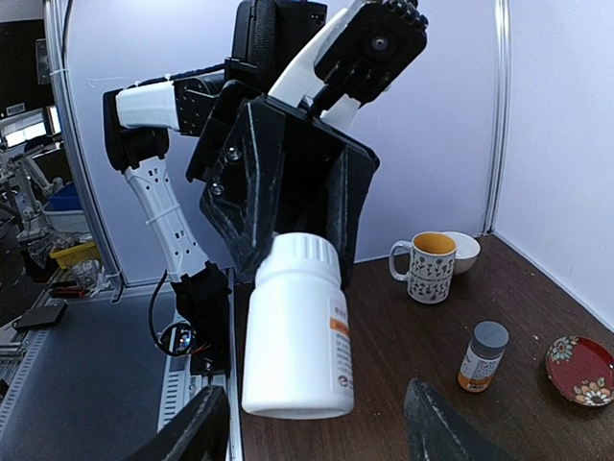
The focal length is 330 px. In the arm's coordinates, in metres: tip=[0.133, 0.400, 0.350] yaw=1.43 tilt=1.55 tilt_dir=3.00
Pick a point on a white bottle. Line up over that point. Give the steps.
White bottle: at (297, 372)
Spot straight below the gripper: (317, 402)
Gap right in the picture ~ -0.005 m
Gap up in the picture ~ -0.004 m
Picture right, in the arm's axes = (cos(yaw), sin(yaw)) = (cos(1.43), sin(1.43)) = (0.140, 0.990)
Picture up, in the arm's axes = (-sin(yaw), cos(yaw)) = (-0.990, 0.140)
Move = gap right * picture right + gap up * picture up = -0.005 * (0.140, 0.990) + (-0.004) * (-0.990, 0.140) = (0.003, -0.006) m
Target = tip + move = (0.133, 0.400) + (0.003, -0.006) = (0.136, 0.394) m
Length of the move = sqrt(0.003**2 + (-0.006)**2) = 0.007 m
Already lined up (within 0.02 m)? 0.007 < 0.02, so yes
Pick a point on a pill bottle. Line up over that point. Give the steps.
Pill bottle: at (491, 336)
Spot straight below the gripper: (317, 402)
Gap right in the picture ~ 0.226 m
Gap up in the picture ~ 0.220 m
Picture right, in the arm's axes = (cos(yaw), sin(yaw)) = (cos(1.43), sin(1.43)) = (0.140, 0.990)
Picture up, in the arm's axes = (-sin(yaw), cos(yaw)) = (-0.990, 0.140)
Move = gap right * picture right + gap up * picture up = 0.226 * (0.140, 0.990) + 0.220 * (-0.990, 0.140) = (-0.186, 0.255) m
Target = tip + move = (0.133, 0.400) + (-0.186, 0.255) = (-0.053, 0.655) m
Length of the move = sqrt((-0.186)**2 + 0.255**2) = 0.316 m
Already lined up (within 0.02 m)? 0.316 >= 0.02, so no
